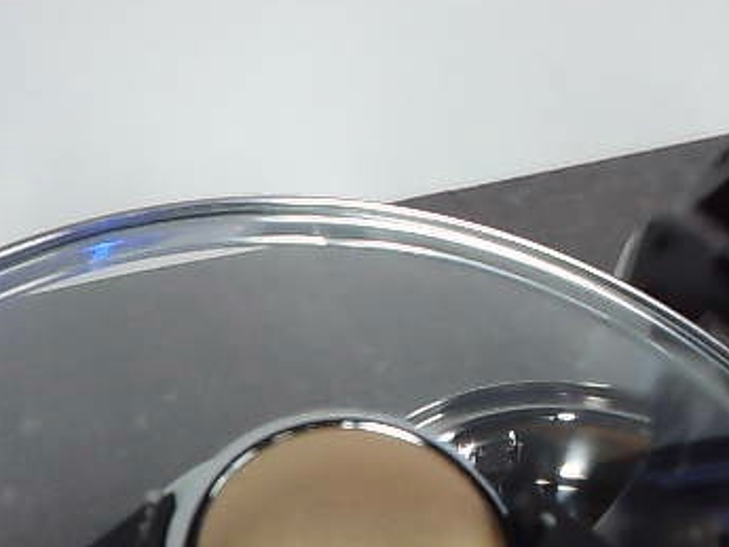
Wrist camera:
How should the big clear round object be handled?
Lift it gently by its central knob and avoid knocking the rim, as it looks like glass.

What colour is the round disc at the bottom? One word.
Tan

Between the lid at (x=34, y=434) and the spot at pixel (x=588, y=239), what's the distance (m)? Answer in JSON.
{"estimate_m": 0.744}

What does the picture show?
A close-up of a clear, shiny-rimmed lid with a tan-topped knob over a dark grey surface, with a shiny curved metallic object seen through it, dark blurry shapes on the right and a pale area behind.

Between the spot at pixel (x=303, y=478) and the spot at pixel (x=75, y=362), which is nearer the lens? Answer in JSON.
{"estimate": "spot at pixel (x=303, y=478)"}

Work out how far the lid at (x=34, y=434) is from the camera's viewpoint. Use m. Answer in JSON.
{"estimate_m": 0.179}

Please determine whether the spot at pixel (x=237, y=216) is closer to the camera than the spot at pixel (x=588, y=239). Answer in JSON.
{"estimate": true}

